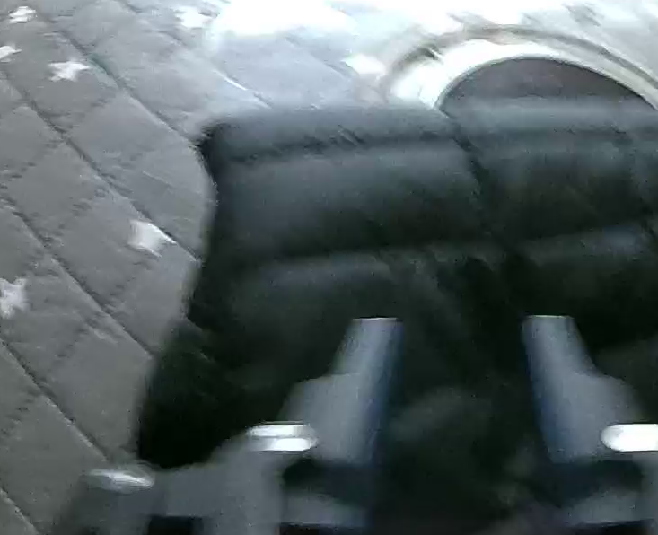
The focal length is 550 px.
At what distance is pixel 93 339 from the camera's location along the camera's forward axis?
27.5 centimetres

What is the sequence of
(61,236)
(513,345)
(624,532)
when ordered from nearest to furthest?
1. (624,532)
2. (513,345)
3. (61,236)

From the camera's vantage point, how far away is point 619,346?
19.3cm

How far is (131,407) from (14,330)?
0.082 m

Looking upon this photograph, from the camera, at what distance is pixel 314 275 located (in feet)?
0.658

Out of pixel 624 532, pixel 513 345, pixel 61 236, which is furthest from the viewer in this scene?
pixel 61 236

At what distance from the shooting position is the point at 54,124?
1.117 ft

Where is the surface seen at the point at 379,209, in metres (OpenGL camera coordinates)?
(0.020, 0.022, -0.214)

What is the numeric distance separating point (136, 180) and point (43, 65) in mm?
151

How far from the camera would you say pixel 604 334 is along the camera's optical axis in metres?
0.194

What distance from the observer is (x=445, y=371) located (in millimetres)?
188

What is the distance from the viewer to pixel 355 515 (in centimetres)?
7.2

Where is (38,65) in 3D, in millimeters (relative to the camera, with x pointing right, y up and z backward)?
(-235, 142, -368)

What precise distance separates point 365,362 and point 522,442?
108mm

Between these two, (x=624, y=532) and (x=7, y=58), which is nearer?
(x=624, y=532)

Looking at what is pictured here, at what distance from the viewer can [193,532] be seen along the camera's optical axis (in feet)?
0.223

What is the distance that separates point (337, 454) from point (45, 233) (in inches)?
11.25

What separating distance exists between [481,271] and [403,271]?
0.030 metres

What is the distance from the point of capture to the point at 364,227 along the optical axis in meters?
0.211

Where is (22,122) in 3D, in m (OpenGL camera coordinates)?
(-0.222, 0.090, -0.339)

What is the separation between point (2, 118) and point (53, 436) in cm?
22.7

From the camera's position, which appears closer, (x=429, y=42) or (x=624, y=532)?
(x=624, y=532)
